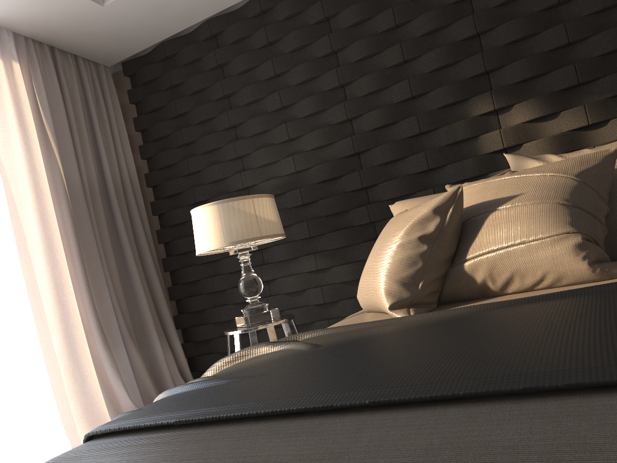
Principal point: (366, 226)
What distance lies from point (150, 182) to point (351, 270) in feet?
5.35

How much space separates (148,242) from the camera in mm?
3638

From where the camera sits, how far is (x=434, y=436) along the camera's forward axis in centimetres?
74

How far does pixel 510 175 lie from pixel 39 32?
2.88m

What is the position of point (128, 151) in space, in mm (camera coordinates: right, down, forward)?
(-1665, -526, 3707)

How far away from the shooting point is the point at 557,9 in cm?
254

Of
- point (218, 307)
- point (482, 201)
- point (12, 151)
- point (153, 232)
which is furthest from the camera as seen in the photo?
point (153, 232)

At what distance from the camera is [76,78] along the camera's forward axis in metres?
3.40

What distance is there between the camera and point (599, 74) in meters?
2.45

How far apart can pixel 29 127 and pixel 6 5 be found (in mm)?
632

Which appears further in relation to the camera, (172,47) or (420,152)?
(172,47)

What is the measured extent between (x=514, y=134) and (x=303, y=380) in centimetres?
193

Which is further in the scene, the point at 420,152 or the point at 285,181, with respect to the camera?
the point at 285,181

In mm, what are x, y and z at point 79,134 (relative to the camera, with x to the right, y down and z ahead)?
(-1822, -584, 3360)

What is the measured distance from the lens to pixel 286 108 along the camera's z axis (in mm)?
3201

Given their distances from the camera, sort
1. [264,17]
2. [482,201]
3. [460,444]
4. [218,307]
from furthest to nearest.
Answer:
[218,307], [264,17], [482,201], [460,444]

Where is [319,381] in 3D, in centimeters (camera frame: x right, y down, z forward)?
(-9, 30, 104)

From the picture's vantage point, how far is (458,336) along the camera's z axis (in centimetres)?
112

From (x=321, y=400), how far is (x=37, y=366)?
248cm

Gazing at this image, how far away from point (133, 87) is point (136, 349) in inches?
71.3

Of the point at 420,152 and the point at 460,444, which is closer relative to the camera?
the point at 460,444

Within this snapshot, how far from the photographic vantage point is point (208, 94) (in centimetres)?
343

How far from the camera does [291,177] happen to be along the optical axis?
320 cm
